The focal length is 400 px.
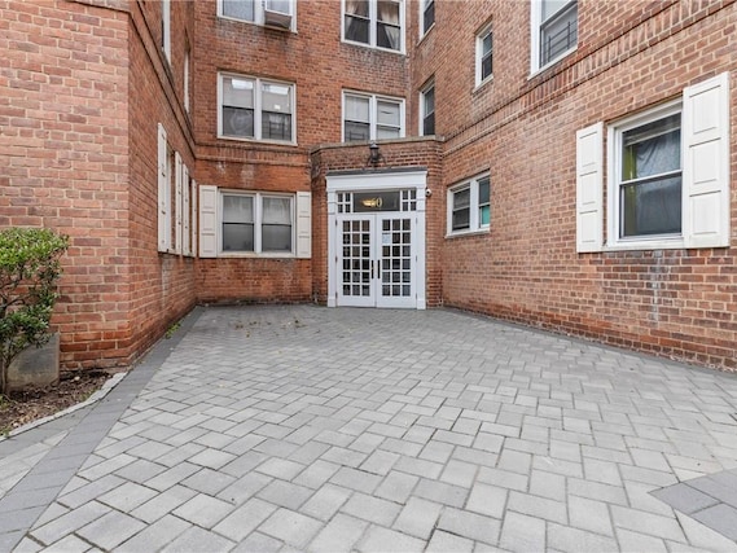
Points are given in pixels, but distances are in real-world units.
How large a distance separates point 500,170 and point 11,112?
22.1ft

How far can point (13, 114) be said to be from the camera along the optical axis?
3.50 m

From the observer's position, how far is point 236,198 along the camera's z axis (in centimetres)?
1040

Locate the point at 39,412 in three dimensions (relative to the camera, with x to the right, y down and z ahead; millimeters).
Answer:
(-2350, 971, 2893)

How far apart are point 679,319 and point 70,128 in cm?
640

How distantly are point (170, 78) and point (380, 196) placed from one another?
504 cm

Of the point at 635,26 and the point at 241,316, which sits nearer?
the point at 635,26

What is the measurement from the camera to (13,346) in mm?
3108

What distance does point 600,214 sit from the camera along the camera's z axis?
17.4 ft

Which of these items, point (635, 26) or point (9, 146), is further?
point (635, 26)

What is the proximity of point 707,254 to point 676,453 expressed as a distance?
2.78 metres

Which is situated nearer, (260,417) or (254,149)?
(260,417)

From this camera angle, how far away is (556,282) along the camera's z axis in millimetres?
6072

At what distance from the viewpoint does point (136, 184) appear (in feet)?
13.9

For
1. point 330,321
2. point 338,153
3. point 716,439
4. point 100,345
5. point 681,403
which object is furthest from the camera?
point 338,153

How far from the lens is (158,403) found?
308 centimetres

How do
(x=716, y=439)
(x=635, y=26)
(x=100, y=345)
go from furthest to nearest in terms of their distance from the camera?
(x=635, y=26), (x=100, y=345), (x=716, y=439)

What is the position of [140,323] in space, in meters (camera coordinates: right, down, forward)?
(-2.45, 0.50, 4.35)

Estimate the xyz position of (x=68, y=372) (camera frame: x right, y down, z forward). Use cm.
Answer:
(-273, 87, 368)

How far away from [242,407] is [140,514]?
1.28 metres

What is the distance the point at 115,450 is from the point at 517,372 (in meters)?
3.37

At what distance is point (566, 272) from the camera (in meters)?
5.88

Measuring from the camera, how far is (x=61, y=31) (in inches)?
143
